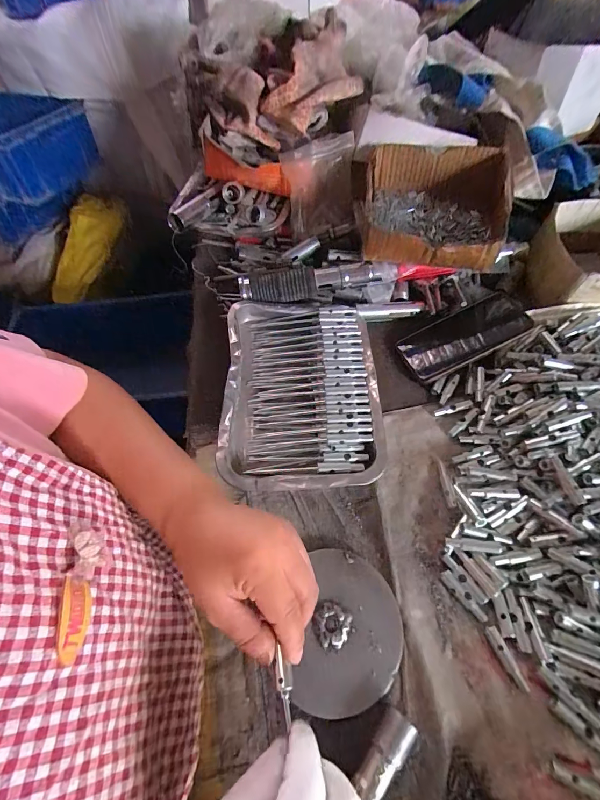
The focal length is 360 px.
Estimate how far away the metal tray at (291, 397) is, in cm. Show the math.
Edge pixels: (301, 306), (301, 490)
Real span ~ 22.5 cm
Span in the image = 490 - 306 = 184 px
Depth = focal length * real span / span in the image = 360 * 22.5 / 184 = 44.0 cm
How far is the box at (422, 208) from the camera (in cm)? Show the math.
Edge pixels: (353, 208), (512, 208)
Real span ~ 21.0 cm
Span in the image = 512 - 353 = 159 px
Depth = focal length * real span / span in the image = 360 * 21.0 / 159 = 47.5 cm
